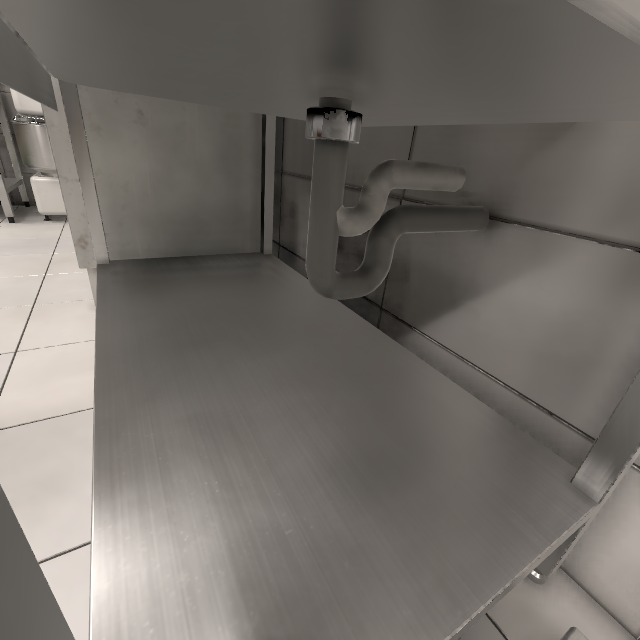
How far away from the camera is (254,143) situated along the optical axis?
1.21 m

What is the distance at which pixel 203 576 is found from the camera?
0.31 meters

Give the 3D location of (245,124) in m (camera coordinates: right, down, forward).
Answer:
(-0.260, -0.682, 1.171)

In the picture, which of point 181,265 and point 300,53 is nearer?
point 300,53

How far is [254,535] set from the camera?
1.145 feet

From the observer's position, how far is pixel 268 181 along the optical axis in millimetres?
1177

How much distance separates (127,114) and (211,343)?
818 millimetres

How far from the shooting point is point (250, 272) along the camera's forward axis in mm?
1085

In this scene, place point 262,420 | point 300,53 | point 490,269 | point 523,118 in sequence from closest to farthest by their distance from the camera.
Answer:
point 300,53
point 523,118
point 262,420
point 490,269

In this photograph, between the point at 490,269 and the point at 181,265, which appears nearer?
the point at 490,269

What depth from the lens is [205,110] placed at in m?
1.09

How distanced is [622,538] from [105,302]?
1041mm

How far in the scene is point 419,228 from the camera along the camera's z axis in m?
0.47

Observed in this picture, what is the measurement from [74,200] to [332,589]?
1.21 metres

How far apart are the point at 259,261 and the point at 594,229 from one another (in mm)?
959

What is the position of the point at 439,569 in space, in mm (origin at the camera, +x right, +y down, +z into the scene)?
(120, 250, 336)

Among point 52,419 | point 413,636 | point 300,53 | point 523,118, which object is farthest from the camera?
point 52,419

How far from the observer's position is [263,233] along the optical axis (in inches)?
49.32

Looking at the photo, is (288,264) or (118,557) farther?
(288,264)

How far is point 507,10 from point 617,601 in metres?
0.72

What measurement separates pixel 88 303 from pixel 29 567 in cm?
137.7

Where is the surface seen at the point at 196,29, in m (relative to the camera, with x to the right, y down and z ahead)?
(-0.065, -0.153, 0.177)

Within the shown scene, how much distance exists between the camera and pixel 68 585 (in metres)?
0.46
